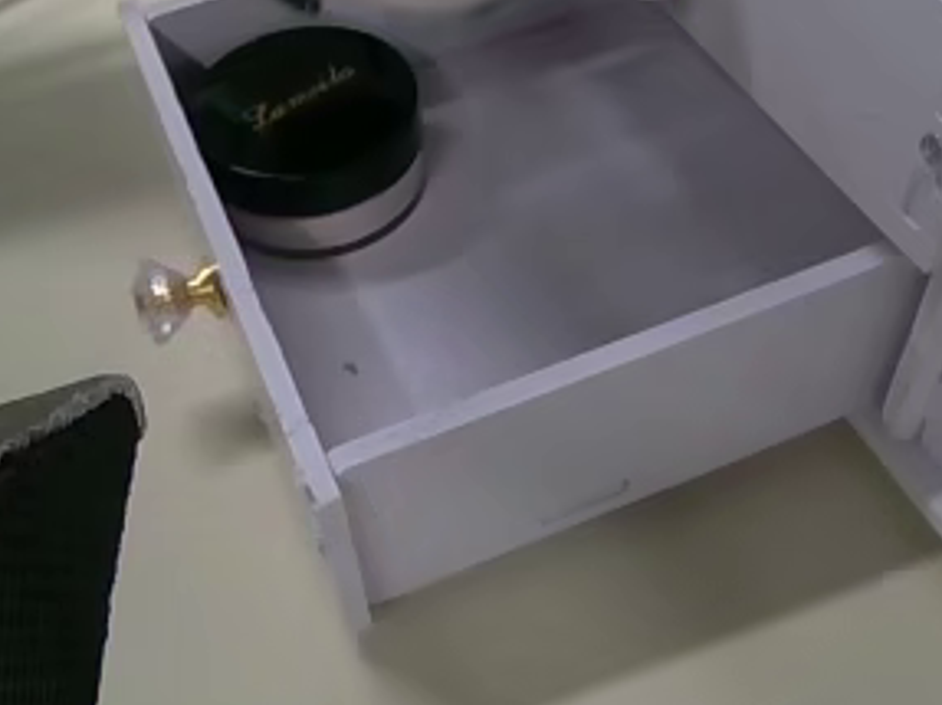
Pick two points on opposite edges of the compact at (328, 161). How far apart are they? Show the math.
Real size ≈ 5.5 cm
Edge pixels: (274, 35), (363, 243)
Size in the image = √((363 − 274)² + (243 − 35)²) = 226 px
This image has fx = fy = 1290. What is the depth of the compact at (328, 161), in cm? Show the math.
Distance = focal length × real size / size in the image = 1290 × 5.5 / 226 = 31.4 cm
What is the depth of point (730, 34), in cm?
25.0
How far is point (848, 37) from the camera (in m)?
0.219
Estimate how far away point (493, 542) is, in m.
0.250
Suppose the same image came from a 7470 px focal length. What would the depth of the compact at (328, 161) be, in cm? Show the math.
Distance = focal length × real size / size in the image = 7470 × 5.5 / 226 = 181.8 cm
